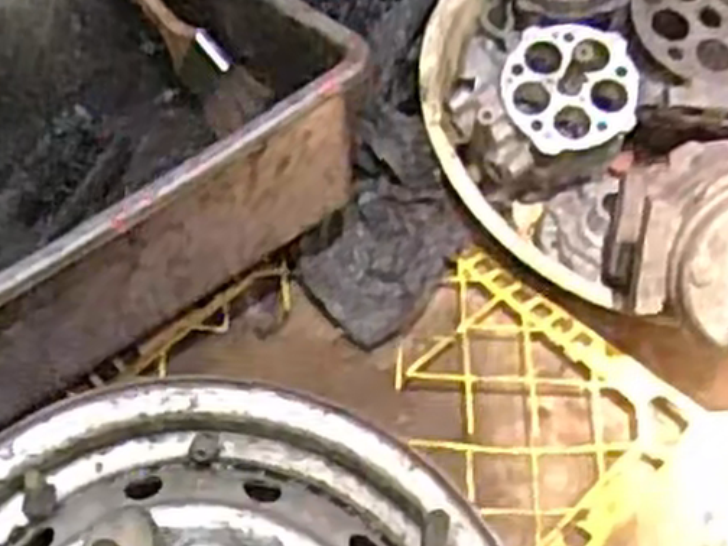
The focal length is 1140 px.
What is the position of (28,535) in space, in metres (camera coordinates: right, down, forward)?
(-0.187, 0.146, 0.615)

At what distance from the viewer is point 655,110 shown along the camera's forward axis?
2.627 feet

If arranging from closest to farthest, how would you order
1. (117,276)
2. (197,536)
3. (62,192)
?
(197,536), (117,276), (62,192)

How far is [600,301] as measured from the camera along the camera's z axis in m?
0.797

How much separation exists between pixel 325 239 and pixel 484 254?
4.50 inches

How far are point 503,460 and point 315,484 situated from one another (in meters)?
0.176

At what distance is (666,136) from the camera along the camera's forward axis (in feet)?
2.618

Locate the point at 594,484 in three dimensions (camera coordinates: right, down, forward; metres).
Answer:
(0.150, 0.139, 0.760)

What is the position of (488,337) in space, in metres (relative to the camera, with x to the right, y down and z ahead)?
(0.087, 0.046, 0.818)

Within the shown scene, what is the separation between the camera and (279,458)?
66.1 centimetres

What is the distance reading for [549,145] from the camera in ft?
2.593

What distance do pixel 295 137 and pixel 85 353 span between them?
0.609 feet

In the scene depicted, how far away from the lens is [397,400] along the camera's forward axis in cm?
79.3

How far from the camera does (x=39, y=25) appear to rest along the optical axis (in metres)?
0.857

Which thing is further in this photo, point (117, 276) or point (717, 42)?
point (717, 42)

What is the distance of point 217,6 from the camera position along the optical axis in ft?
2.691

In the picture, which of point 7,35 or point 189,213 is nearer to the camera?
point 189,213

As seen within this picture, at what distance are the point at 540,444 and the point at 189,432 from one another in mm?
256

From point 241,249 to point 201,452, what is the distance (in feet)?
0.481

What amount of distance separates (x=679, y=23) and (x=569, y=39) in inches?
3.09

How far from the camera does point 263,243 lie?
74.4 cm

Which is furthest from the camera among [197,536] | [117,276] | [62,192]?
[62,192]

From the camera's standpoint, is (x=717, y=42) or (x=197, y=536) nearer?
(x=197, y=536)
